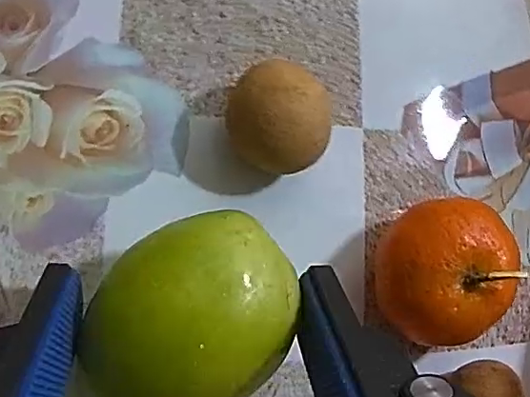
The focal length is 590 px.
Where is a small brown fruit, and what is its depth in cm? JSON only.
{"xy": [279, 109], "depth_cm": 12.9}
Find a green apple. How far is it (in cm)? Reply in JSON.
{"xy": [190, 324], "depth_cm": 10.0}
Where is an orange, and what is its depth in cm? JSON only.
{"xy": [438, 254], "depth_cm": 11.9}
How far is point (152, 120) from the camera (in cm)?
14.9
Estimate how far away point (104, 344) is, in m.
0.104
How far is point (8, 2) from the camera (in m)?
0.153
